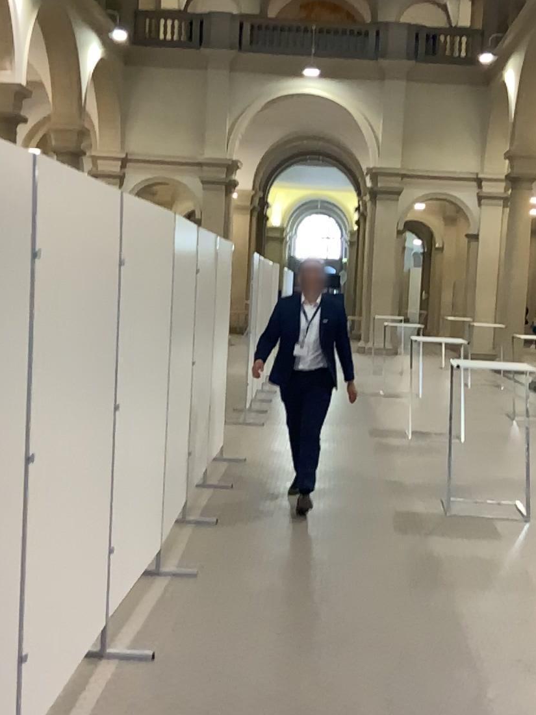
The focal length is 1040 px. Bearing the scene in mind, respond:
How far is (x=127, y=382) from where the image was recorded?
180 inches

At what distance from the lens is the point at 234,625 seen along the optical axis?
15.8 feet

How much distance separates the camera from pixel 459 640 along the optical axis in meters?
4.65

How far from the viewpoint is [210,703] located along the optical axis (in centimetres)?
394

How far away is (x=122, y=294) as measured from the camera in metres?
4.41

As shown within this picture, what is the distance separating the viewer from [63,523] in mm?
3617

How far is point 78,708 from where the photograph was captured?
3.84 metres

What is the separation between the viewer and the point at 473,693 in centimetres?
407

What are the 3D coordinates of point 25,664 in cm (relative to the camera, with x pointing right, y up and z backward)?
(-77, -98, -338)

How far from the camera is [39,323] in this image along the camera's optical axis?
3.19 m

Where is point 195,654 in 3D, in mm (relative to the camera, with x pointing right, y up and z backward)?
(-303, -1260, -4433)
